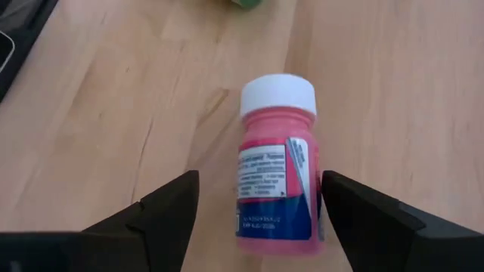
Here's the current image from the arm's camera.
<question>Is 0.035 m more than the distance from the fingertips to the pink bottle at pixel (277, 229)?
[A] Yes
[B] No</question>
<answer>A</answer>
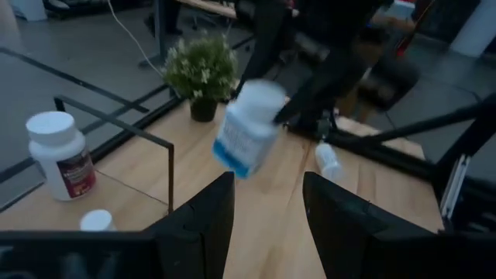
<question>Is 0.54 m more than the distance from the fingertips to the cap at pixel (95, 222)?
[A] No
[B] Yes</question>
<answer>B</answer>
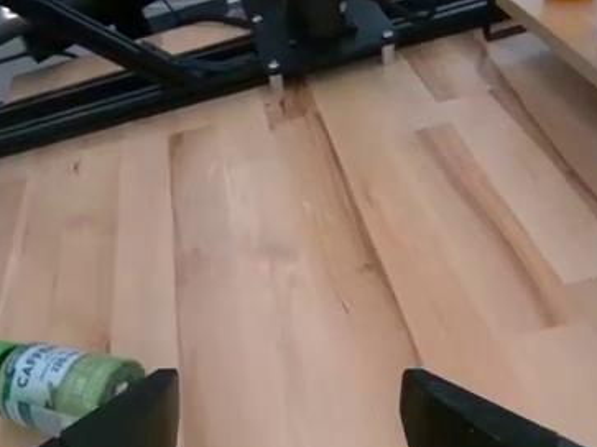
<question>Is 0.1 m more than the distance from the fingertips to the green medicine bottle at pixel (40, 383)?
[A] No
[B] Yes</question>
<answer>A</answer>
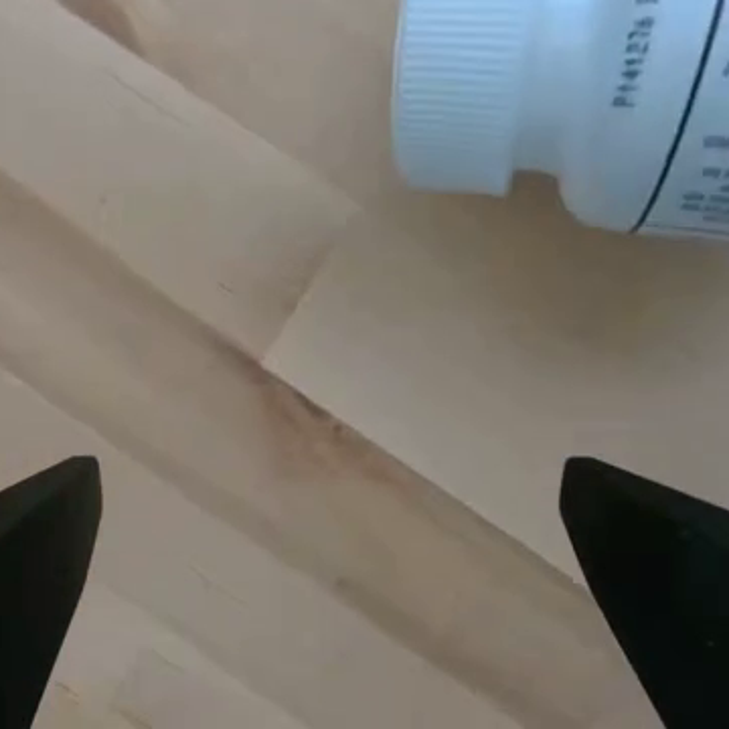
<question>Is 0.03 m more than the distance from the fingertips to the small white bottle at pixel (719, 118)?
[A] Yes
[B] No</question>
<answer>B</answer>
